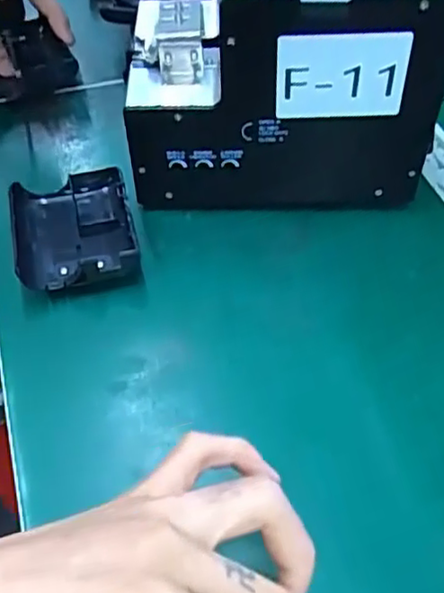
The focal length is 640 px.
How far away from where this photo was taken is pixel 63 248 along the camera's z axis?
39.0cm

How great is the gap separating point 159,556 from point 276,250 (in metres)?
0.235

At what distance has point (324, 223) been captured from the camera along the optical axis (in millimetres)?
415

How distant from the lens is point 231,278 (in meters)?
0.405

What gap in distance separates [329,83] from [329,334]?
0.473 feet

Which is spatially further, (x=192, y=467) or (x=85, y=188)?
(x=85, y=188)

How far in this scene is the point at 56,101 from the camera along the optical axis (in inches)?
18.97

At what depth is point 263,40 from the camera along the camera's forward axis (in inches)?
12.87

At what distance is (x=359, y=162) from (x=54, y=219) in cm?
19.4

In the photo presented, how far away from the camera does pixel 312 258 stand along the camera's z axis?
1.310 ft

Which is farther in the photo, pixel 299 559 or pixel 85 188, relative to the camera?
pixel 85 188

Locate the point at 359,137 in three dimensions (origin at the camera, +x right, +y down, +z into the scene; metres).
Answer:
(0.080, -0.093, 0.372)

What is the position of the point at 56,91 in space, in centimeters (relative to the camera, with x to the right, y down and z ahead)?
(-12.4, -15.4, 48.6)

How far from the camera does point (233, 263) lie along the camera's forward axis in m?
0.405

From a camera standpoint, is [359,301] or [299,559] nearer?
[299,559]

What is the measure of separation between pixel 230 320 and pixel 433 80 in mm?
182

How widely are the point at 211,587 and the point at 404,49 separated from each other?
27.0 centimetres

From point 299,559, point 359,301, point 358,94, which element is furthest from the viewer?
point 359,301

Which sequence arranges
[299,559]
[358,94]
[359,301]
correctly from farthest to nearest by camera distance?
1. [359,301]
2. [358,94]
3. [299,559]

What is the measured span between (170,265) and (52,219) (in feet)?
0.260

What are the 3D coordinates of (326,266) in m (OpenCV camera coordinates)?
(0.065, -0.019, 0.397)

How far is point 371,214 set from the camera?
41.6 cm

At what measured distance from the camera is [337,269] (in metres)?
0.396
